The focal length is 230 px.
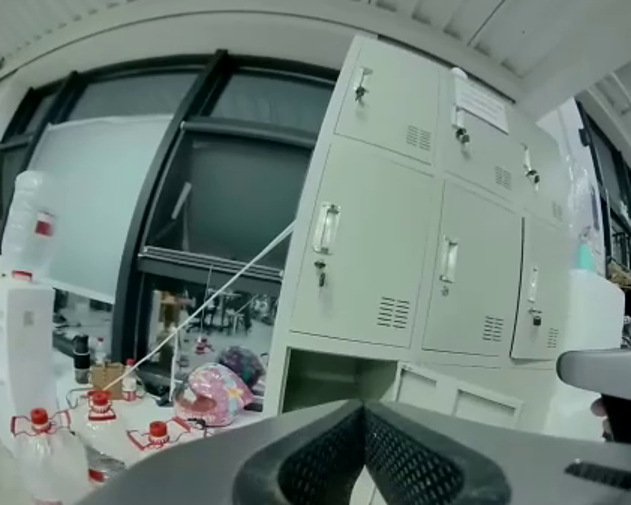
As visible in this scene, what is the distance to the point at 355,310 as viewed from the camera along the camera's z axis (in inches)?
17.28

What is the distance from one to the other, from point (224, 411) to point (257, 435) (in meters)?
1.041

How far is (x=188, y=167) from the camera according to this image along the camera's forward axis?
4.512 ft

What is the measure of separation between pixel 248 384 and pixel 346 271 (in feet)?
3.901

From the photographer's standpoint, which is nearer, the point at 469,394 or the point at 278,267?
the point at 469,394

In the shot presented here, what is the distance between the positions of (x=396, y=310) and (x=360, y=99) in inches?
21.06

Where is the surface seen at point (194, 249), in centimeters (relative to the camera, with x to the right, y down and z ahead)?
(-73.1, -3.2, 134.3)

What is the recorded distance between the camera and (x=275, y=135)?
1.290 m

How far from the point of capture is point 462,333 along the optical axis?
0.437 m

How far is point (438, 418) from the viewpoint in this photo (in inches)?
2.50

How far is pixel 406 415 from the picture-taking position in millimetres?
71

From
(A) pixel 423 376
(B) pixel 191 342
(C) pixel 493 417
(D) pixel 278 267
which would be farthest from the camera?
(B) pixel 191 342

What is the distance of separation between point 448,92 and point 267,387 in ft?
3.083

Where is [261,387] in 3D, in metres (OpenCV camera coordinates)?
(-0.357, 0.802, 1.238)

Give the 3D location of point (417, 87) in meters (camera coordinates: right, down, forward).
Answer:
(0.271, -0.499, 0.564)

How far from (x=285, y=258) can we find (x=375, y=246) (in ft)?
2.614

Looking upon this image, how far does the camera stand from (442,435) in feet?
0.167

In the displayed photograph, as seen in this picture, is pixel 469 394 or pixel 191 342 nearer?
pixel 469 394

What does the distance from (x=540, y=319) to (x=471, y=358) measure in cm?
23.0

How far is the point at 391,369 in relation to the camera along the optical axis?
19.61 inches

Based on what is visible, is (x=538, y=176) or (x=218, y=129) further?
(x=218, y=129)

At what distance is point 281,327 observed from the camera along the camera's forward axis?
42.7cm

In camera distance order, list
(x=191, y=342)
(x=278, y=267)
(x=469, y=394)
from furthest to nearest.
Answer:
(x=191, y=342) → (x=278, y=267) → (x=469, y=394)
